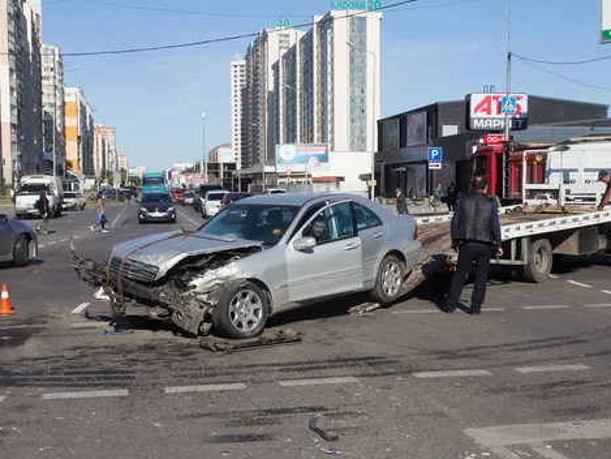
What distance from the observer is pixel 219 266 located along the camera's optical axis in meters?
8.73

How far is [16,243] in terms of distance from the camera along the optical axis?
16.7 m

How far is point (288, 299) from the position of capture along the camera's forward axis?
30.3 ft

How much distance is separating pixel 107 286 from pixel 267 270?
190 cm

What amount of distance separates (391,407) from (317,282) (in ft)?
11.7

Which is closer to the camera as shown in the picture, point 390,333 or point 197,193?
point 390,333

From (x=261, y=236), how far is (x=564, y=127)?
4530cm

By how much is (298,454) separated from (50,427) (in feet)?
6.28

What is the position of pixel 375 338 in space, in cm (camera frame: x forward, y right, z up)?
(895, 81, -125)

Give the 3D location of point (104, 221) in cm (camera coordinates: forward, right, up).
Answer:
(3059, -771, 32)

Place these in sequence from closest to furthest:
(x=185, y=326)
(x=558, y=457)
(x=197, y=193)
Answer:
1. (x=558, y=457)
2. (x=185, y=326)
3. (x=197, y=193)

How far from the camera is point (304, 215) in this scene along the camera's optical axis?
9.72m

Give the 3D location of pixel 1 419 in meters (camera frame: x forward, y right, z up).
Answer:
(5.93, -2.26, -1.41)

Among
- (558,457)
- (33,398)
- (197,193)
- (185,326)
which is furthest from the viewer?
(197,193)

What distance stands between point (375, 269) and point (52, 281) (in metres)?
6.91

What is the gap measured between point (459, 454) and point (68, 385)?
3587 mm

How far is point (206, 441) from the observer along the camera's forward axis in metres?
5.38

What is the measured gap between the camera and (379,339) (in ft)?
29.1

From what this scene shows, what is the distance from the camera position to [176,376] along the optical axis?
284 inches

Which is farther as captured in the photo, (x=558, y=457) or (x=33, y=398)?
(x=33, y=398)

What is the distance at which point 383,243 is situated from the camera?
10.7m

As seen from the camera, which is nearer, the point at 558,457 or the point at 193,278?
the point at 558,457

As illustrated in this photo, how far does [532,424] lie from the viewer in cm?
568
